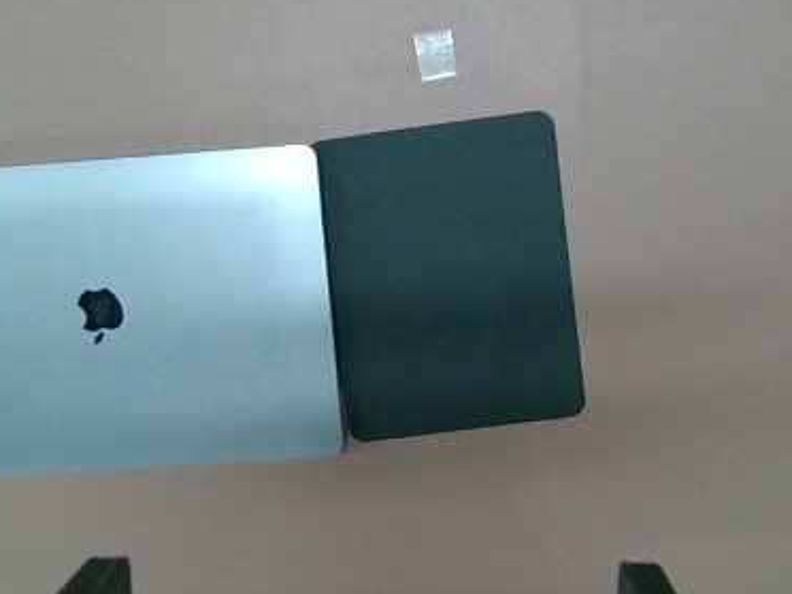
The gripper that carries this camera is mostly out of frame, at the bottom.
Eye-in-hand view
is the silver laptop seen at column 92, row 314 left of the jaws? yes
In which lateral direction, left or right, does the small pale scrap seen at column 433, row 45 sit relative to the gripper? right
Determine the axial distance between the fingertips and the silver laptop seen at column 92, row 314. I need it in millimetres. 379 millimetres
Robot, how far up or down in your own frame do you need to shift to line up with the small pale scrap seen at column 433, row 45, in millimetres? up by 172 millimetres
